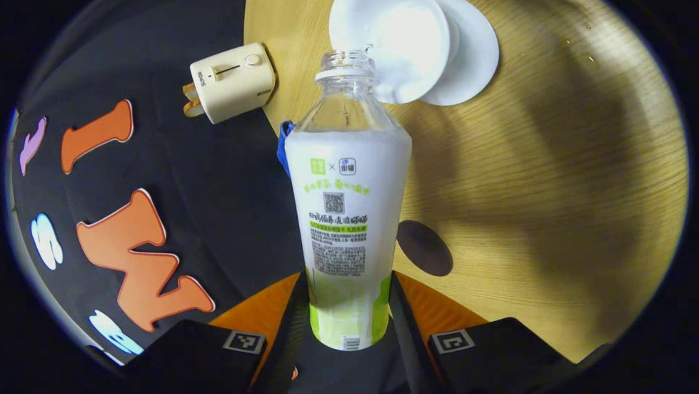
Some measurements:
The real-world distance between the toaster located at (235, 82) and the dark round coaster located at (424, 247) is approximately 46.9 centimetres.
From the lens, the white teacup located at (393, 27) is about 9.9 centimetres away.
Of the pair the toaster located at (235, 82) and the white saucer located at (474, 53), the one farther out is the toaster.
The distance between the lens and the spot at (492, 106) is 12.7 centimetres.
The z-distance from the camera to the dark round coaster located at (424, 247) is 30.5 centimetres.
